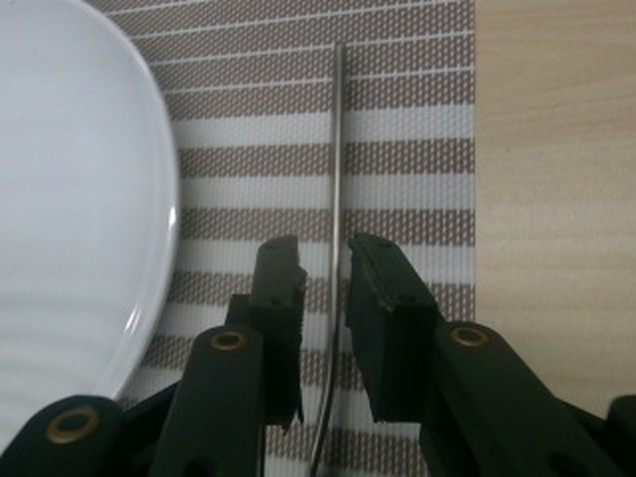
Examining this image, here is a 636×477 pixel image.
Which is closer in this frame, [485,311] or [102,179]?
[485,311]

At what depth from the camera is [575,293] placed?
0.413 ft

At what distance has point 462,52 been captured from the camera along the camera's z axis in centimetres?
14.3

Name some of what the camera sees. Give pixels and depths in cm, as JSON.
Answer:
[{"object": "thin utensil handle", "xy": [338, 179], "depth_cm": 14.2}]

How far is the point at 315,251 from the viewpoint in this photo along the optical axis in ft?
0.461

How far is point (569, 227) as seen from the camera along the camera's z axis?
0.129 metres

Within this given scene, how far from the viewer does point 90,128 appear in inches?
6.27

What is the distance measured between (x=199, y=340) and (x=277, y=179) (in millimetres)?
88

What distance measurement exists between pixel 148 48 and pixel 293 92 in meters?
0.066

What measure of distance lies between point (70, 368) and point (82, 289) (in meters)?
0.028

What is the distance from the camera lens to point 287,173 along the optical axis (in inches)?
5.81

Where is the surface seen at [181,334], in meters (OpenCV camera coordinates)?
(-0.047, 0.033, 0.145)

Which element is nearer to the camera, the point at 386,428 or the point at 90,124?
the point at 386,428

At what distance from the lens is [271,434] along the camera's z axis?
13.4 cm

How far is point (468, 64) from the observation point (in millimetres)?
142

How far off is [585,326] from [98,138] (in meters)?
0.172

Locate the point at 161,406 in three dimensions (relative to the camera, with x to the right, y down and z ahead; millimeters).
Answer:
(-24, 26, 65)

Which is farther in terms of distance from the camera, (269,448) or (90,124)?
(90,124)
